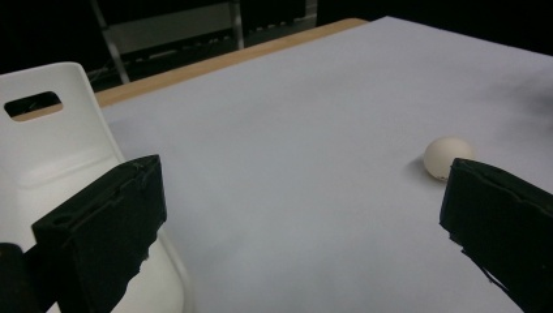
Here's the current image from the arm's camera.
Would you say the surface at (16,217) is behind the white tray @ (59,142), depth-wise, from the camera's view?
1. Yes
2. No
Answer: 2
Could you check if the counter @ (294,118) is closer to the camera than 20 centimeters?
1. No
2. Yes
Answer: 1
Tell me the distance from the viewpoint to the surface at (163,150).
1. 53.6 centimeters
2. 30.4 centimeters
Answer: 2
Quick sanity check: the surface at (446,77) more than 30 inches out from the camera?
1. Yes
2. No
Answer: 2
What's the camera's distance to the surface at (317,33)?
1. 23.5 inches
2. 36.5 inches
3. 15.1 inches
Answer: 1
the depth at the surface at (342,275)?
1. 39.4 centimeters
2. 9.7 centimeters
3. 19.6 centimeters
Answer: 3
